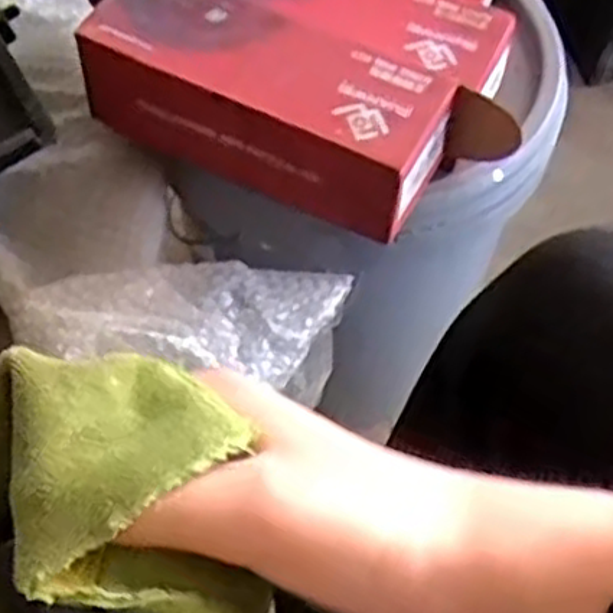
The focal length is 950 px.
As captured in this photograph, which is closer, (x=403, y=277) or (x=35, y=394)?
(x=35, y=394)

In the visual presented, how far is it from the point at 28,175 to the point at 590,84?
2.420 ft

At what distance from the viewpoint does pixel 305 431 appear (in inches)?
10.88

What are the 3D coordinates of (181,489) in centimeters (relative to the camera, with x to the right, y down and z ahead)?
(-3.2, 4.6, 23.8)

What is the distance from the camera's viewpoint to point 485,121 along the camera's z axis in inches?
22.89

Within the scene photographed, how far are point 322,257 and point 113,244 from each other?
14.2 centimetres

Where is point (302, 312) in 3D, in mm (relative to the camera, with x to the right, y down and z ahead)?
(-3, 4, 633)

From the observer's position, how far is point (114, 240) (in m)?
0.61

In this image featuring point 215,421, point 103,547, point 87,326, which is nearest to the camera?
point 103,547

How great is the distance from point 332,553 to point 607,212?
882mm

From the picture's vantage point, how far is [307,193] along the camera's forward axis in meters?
0.59

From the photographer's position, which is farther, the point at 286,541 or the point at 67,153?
the point at 67,153

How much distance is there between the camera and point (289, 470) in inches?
10.15

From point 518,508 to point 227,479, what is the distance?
9.4 cm

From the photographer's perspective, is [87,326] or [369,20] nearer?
[87,326]

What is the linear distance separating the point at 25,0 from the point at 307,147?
0.930 ft

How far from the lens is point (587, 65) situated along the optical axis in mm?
1122

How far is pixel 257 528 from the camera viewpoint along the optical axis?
0.801ft

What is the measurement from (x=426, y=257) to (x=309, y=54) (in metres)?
0.17

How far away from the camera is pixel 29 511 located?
231 mm

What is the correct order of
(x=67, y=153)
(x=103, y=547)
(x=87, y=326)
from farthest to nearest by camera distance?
(x=67, y=153)
(x=87, y=326)
(x=103, y=547)

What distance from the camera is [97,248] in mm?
608

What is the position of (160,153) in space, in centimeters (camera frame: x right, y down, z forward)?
(-9.7, -10.1, 63.3)
